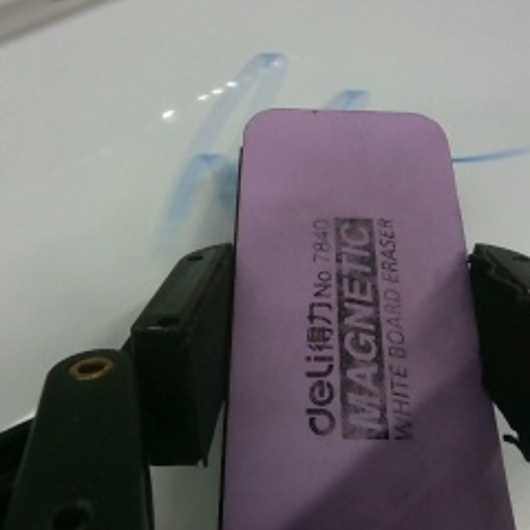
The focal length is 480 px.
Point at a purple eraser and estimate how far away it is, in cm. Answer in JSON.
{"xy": [363, 436], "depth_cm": 7.8}
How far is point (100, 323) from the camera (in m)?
0.124
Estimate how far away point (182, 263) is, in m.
0.089
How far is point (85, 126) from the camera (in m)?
0.150
